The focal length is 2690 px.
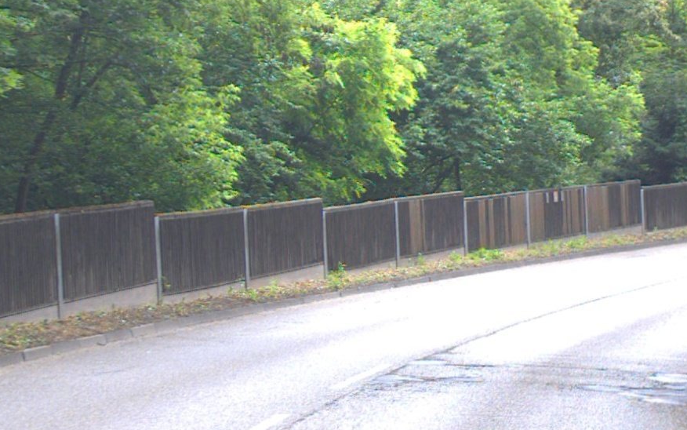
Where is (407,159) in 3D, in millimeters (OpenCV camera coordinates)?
(1087, -935, 45634)

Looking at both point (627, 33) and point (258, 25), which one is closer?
point (258, 25)

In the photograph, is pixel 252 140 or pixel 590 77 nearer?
pixel 252 140

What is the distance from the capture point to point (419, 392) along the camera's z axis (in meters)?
23.0

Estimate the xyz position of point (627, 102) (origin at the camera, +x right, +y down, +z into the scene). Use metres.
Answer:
(6.08, -2.40, 57.74)

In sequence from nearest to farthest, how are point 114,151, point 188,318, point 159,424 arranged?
point 159,424
point 188,318
point 114,151

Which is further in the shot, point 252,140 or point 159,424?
point 252,140

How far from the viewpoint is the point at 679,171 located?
2665 inches

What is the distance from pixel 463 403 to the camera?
2191 centimetres

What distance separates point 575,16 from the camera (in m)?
55.9

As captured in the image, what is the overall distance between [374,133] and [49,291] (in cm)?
1875

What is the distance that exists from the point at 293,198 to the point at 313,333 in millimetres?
14066

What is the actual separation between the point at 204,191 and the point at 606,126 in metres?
21.3

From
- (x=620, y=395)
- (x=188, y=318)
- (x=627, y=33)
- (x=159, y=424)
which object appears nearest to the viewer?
(x=159, y=424)

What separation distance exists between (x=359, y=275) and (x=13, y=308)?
586 inches

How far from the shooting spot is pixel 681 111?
67316 mm

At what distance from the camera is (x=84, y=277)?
28.7m

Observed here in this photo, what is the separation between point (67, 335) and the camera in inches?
1058

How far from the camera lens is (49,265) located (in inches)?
1081

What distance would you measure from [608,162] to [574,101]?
4.80 meters

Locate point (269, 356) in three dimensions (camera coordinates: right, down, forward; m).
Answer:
(-0.75, 1.42, 26.95)

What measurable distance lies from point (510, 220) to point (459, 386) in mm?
25379

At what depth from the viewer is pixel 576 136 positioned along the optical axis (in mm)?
53829
